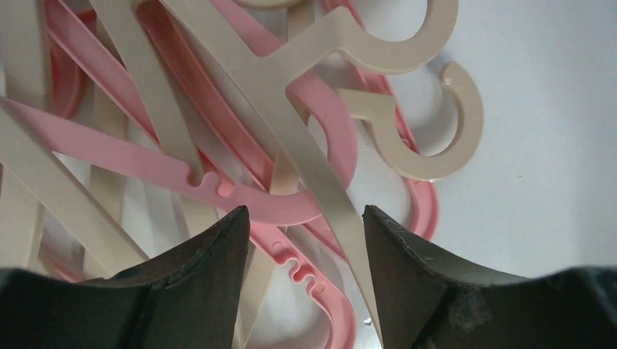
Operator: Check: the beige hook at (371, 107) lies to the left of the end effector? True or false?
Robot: false
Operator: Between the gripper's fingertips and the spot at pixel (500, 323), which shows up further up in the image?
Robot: the gripper's fingertips
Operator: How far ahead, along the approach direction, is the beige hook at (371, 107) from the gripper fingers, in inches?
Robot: 3
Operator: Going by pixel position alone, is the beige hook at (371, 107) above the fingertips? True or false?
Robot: true
